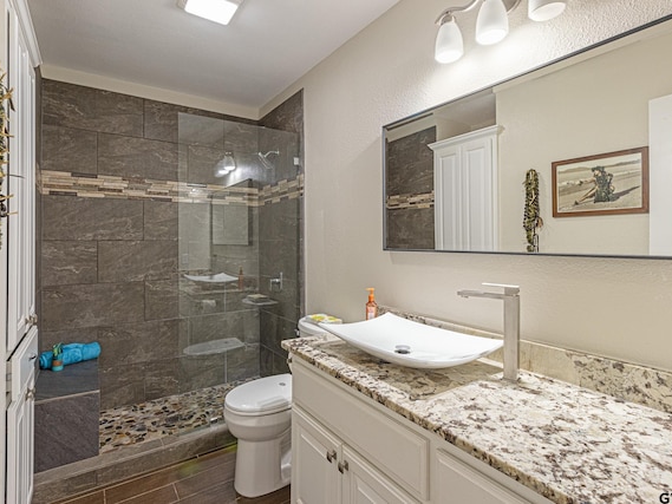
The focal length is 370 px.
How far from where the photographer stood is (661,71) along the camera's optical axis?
1.00 m

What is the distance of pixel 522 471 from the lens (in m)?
0.70

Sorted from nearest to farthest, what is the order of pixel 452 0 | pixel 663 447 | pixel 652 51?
pixel 663 447, pixel 652 51, pixel 452 0

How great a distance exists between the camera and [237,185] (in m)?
2.74

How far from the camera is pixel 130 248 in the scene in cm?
292

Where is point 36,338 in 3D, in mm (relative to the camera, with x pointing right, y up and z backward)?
(-1649, -474, -2050)

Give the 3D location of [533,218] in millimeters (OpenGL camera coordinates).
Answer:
(697, 117, -1297)

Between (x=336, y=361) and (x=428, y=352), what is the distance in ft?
1.13

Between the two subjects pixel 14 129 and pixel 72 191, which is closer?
pixel 14 129

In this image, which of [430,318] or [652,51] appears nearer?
[652,51]

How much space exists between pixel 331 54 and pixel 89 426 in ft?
8.72

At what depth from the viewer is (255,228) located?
2830 millimetres

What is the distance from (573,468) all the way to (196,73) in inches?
118

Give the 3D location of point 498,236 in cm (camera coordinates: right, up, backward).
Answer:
(62, 6, -141)

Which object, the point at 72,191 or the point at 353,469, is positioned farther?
the point at 72,191

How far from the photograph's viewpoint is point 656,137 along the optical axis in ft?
3.30

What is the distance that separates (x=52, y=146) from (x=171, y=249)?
1069 mm

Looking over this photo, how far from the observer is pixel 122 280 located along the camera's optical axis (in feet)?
9.46

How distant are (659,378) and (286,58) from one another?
2.48 meters

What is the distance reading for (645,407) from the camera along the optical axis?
993mm

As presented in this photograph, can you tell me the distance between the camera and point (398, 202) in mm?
1863

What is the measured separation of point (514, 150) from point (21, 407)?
7.37ft

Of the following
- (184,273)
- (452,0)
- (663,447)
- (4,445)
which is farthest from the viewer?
(184,273)
